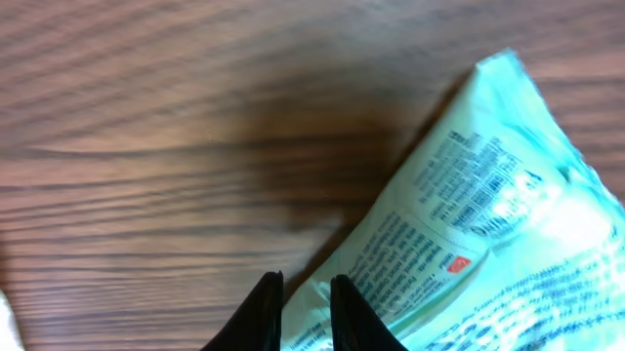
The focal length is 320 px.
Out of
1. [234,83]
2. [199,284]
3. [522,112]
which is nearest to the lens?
[522,112]

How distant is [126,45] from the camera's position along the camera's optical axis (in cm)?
10.6

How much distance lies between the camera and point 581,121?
0.315 ft

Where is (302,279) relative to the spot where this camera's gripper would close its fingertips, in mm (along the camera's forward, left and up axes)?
(25, 3, -5)

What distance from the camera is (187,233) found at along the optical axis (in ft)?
0.39

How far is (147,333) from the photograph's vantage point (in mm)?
134

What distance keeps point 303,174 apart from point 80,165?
0.277 feet

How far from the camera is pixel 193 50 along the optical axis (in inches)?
4.08

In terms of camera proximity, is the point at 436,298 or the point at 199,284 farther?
the point at 199,284

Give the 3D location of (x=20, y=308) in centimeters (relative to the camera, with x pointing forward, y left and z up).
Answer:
(13.8, 12.7, -5.9)

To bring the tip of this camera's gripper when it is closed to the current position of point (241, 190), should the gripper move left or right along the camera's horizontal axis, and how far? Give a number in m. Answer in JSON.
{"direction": "left", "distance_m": 0.024}

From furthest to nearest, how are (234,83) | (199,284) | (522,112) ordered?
(199,284)
(234,83)
(522,112)

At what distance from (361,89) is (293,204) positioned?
4.5 centimetres

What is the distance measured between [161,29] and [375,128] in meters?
0.08

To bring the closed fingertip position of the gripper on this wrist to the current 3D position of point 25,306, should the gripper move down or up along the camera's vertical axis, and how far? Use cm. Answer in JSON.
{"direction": "down", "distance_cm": 2.3}

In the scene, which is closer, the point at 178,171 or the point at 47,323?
the point at 178,171

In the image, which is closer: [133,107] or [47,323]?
[133,107]

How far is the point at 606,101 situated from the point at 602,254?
0.150 feet

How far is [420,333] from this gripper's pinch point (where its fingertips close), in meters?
0.04

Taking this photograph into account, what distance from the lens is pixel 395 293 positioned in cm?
9.1

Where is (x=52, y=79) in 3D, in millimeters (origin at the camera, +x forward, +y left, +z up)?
(111, 91, 34)

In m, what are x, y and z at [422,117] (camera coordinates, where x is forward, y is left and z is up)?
(0.101, -0.036, 0.018)

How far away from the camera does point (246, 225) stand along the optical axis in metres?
0.12

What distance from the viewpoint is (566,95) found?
95 millimetres

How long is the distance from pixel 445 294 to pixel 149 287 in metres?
0.11

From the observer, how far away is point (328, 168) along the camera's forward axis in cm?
10.8

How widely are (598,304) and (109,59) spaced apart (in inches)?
6.65
